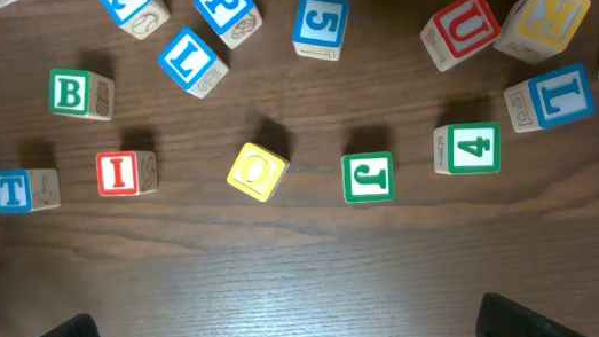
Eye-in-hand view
(1) Does moving the yellow-faced cube at (x=259, y=169) a short way to the left in the image take it farther from the green cube at (x=80, y=89)?
A. no
B. yes
Solution: A. no
(2) After turning the picture upside down, would the green cube at (x=80, y=89) end up nearer the bottom edge than the green-faced cube at (x=465, y=141)?
A. no
B. yes
Solution: B. yes
(3) If the green cube at (x=80, y=89) and the green-faced cube at (x=465, y=141) swapped places, would the green cube at (x=80, y=89) end up farther right in the picture?
A. no
B. yes
Solution: B. yes
(4) To move the view from the green-faced cube at (x=465, y=141) over to the yellow-faced cube at (x=259, y=169), should the frame pan right or left?
A. left
B. right
Solution: A. left
